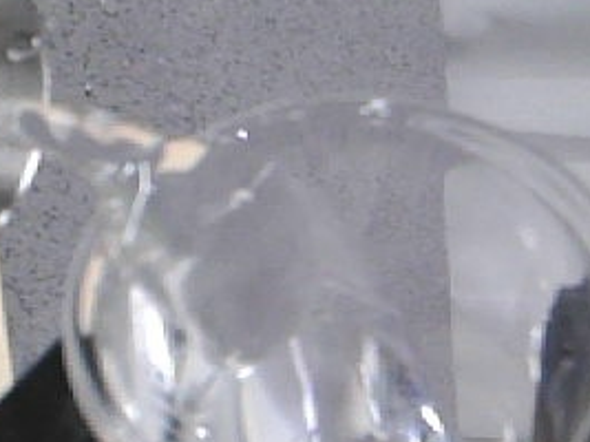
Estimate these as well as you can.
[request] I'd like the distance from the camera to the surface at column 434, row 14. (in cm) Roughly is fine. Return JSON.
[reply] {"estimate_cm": 58}
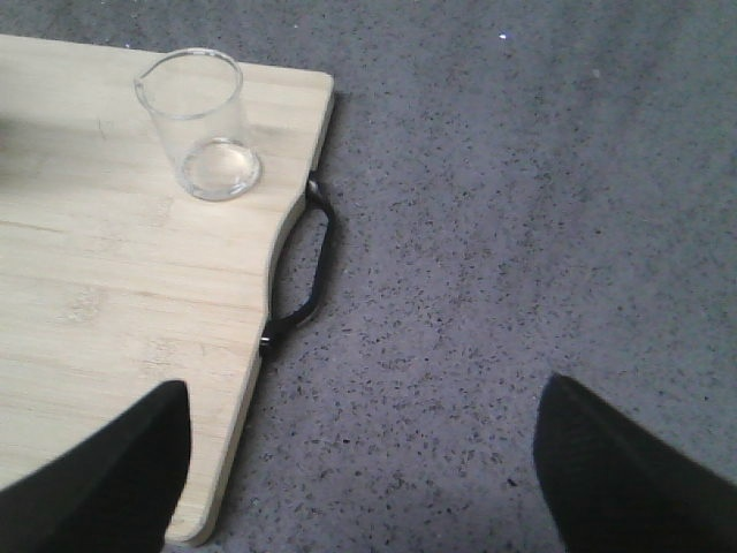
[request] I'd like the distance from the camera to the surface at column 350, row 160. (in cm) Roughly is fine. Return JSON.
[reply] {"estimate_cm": 35}
